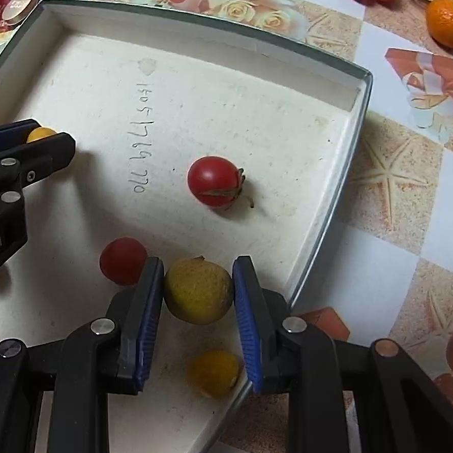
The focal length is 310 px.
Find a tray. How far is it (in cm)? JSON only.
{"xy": [273, 103], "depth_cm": 15.3}
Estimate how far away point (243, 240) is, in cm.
14.0
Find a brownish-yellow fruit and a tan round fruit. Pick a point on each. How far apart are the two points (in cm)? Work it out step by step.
Brownish-yellow fruit: pixel (213, 372), depth ≈ 11.4 cm
Tan round fruit: pixel (199, 292), depth ≈ 10.8 cm
Offset in the image plane ≈ 4.0 cm
Depth offset = 11.4 - 10.8 = 0.6 cm
Straight-line distance = √(offset in the image plane² + depth offset²) = √(4.0² + 0.6²) = 4.0 cm
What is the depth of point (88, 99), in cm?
17.5
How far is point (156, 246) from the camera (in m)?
0.146
